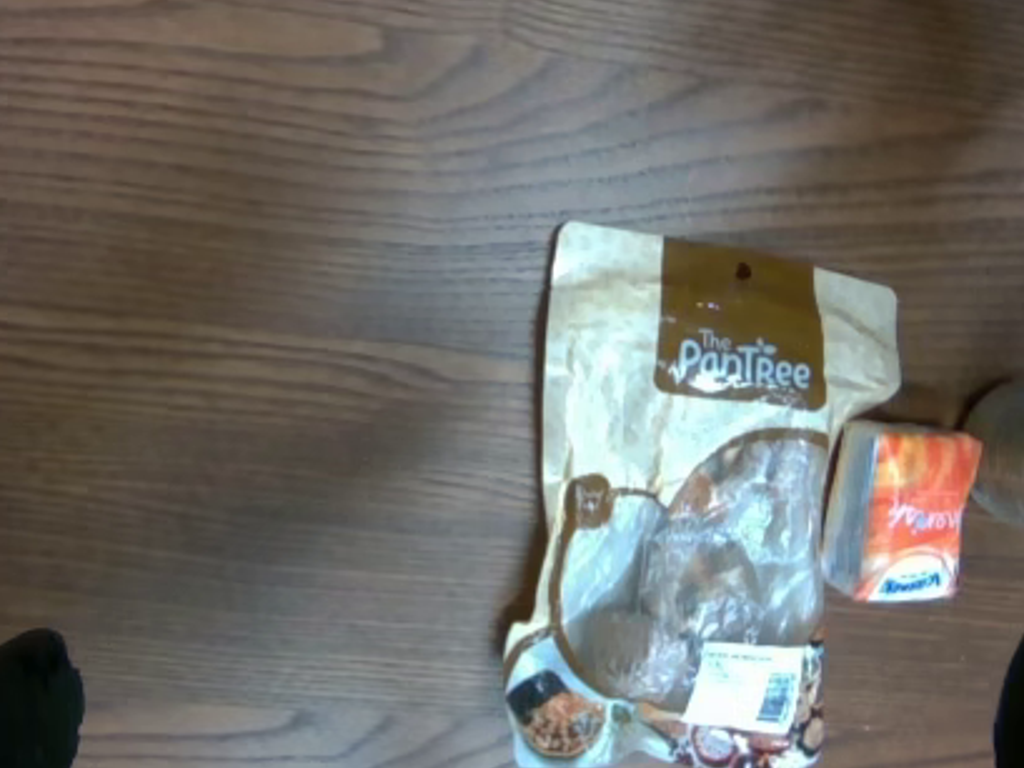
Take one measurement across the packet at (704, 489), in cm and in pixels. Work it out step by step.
Actual span ≈ 21.4 cm
Opposite edges: (671, 759), (734, 248)
Apparent span = √((734 - 671)² + (759 - 248)²) = 515 px
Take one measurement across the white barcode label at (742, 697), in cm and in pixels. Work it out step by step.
Actual span ≈ 3.6 cm
Opposite edges: (738, 730), (749, 645)
Apparent span = √((749 - 738)² + (730 - 645)²) = 86 px
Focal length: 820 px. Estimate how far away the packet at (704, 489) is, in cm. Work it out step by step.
Distance = focal length × actual span / apparent span = 820 × 21.4 / 515 = 34.1 cm
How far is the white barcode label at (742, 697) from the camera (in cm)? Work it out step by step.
Distance = focal length × actual span / apparent span = 820 × 3.6 / 86 = 34.3 cm
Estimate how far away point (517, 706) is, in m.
0.331
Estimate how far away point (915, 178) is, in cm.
34.8
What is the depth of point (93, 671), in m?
0.337
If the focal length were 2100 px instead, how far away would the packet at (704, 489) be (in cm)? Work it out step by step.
Distance = focal length × actual span / apparent span = 2100 × 21.4 / 515 = 87.3 cm
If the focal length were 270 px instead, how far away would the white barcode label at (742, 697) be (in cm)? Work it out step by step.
Distance = focal length × actual span / apparent span = 270 × 3.6 / 86 = 11.3 cm
